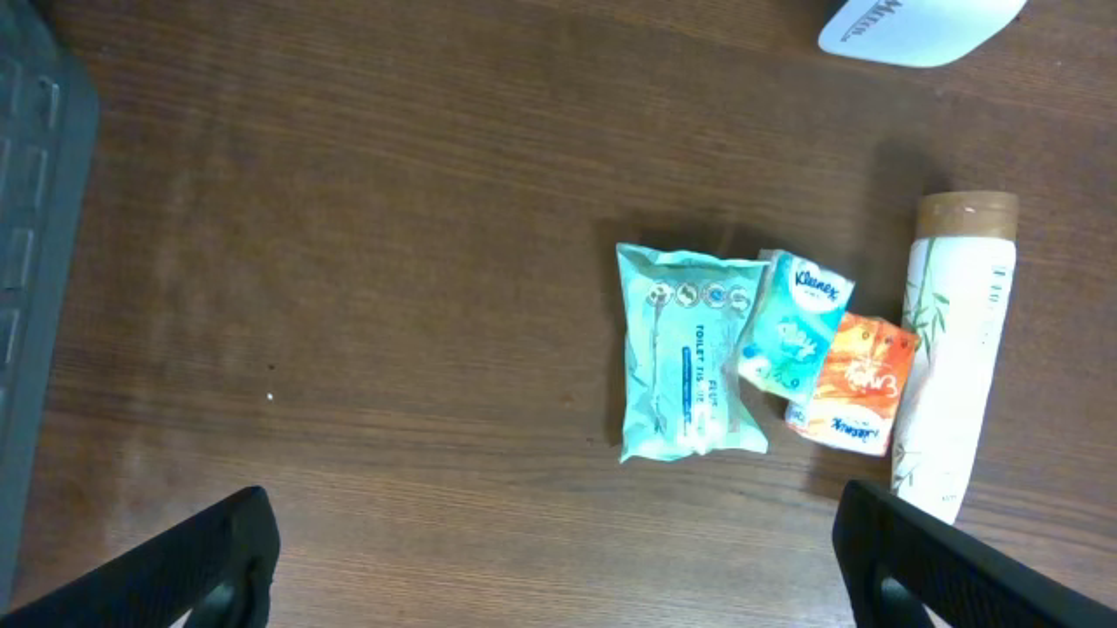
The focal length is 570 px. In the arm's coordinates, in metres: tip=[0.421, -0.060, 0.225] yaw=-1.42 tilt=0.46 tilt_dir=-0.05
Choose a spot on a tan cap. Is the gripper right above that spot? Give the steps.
Tan cap: at (967, 215)
Spot straight below the gripper: (516, 371)
Error right in the image ≈ 0.244 m
Error up in the image ≈ 0.091 m
Image right, in the arm's axes = (cos(yaw), sin(yaw)) = (cos(-1.42), sin(-1.42)) = (0.150, -0.989)
Image up, in the arm's axes = (-sin(yaw), cos(yaw)) = (0.989, 0.150)
Move = error right · image right + error up · image up = 0.244 · (0.150, -0.989) + 0.091 · (0.989, 0.150) = (0.127, -0.228) m
Goal = tip + move = (0.421, -0.060) + (0.127, -0.228) = (0.548, -0.288) m
Distance to move = √(0.127² + (-0.228)²) = 0.261 m
Lined up (within 0.02 m)? 0.261 ≥ 0.02, so no
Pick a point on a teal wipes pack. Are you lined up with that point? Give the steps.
Teal wipes pack: at (690, 374)
Spot straight below the gripper: (516, 371)
Error right in the image ≈ 0.093 m
Error up in the image ≈ 0.002 m
Image right, in the arm's axes = (cos(yaw), sin(yaw)) = (cos(-1.42), sin(-1.42)) = (0.150, -0.989)
Image up, in the arm's axes = (-sin(yaw), cos(yaw)) = (0.989, 0.150)
Move = error right · image right + error up · image up = 0.093 · (0.150, -0.989) + 0.002 · (0.989, 0.150) = (0.016, -0.092) m
Goal = tip + move = (0.421, -0.060) + (0.016, -0.092) = (0.437, -0.152) m
Distance to move = √(0.016² + (-0.092)²) = 0.093 m
Lined up (within 0.02 m)? 0.093 ≥ 0.02, so no
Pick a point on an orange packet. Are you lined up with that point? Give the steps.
Orange packet: at (859, 382)
Spot straight below the gripper: (516, 371)
Error right in the image ≈ 0.196 m
Error up in the image ≈ -0.003 m
Image right, in the arm's axes = (cos(yaw), sin(yaw)) = (cos(-1.42), sin(-1.42)) = (0.150, -0.989)
Image up, in the arm's axes = (-sin(yaw), cos(yaw)) = (0.989, 0.150)
Move = error right · image right + error up · image up = 0.196 · (0.150, -0.989) + (-0.003) · (0.989, 0.150) = (0.026, -0.194) m
Goal = tip + move = (0.421, -0.060) + (0.026, -0.194) = (0.447, -0.254) m
Distance to move = √(0.026² + (-0.194)²) = 0.196 m
Lined up (within 0.02 m)? 0.196 ≥ 0.02, so no
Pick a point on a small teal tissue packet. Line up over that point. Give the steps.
Small teal tissue packet: at (789, 327)
Spot straight below the gripper: (516, 371)
Error right in the image ≈ 0.149 m
Error up in the image ≈ 0.028 m
Image right, in the arm's axes = (cos(yaw), sin(yaw)) = (cos(-1.42), sin(-1.42)) = (0.150, -0.989)
Image up, in the arm's axes = (-sin(yaw), cos(yaw)) = (0.989, 0.150)
Move = error right · image right + error up · image up = 0.149 · (0.150, -0.989) + 0.028 · (0.989, 0.150) = (0.050, -0.143) m
Goal = tip + move = (0.421, -0.060) + (0.050, -0.143) = (0.471, -0.203) m
Distance to move = √(0.050² + (-0.143)²) = 0.151 m
Lined up before moving (within 0.02 m)? 0.151 ≥ 0.02, so no
